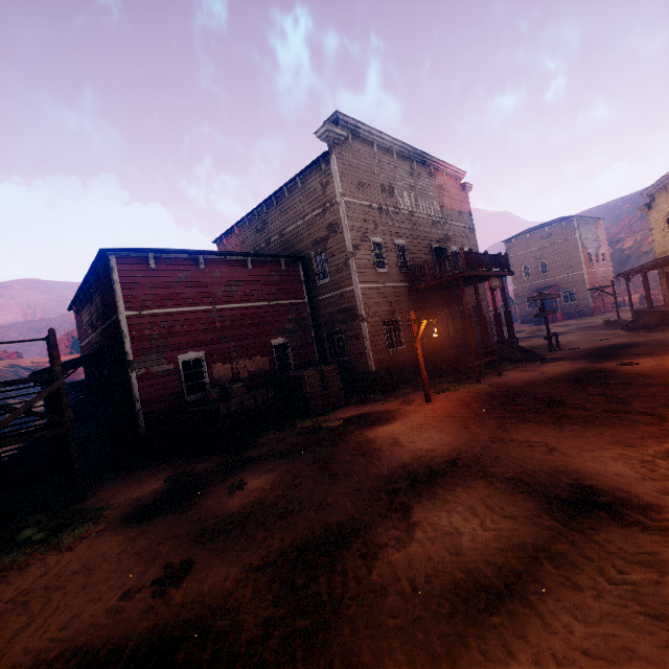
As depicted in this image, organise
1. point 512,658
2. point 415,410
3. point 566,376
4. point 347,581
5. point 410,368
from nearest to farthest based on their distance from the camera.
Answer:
point 512,658 < point 347,581 < point 415,410 < point 566,376 < point 410,368

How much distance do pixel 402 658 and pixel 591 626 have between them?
1703 millimetres

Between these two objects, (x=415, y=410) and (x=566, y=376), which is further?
(x=566, y=376)

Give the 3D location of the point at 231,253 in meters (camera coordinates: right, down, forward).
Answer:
(-4.25, -3.35, 13.81)

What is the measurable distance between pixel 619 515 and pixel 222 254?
13.6 m

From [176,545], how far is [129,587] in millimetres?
951

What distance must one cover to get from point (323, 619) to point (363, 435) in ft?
20.6

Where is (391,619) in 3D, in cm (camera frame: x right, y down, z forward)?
(59, 293, 344)

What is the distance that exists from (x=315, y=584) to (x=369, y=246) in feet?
45.7

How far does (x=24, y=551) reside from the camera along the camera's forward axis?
6402 millimetres

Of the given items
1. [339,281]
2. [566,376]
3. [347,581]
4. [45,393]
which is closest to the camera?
[347,581]

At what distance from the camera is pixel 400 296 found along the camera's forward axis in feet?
55.9

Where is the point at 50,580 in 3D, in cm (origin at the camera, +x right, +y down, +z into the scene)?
(-450, 390, 530)

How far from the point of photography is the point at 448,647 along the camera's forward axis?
3047 millimetres

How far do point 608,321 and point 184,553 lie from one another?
99.6 ft

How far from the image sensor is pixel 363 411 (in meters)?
12.8

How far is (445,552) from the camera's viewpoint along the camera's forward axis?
14.0 feet

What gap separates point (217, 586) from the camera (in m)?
4.42

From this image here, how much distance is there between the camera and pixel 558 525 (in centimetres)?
438

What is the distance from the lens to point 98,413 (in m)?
16.1

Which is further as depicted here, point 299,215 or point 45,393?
point 299,215

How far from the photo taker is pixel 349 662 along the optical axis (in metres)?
3.08

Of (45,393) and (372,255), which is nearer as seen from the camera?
(45,393)
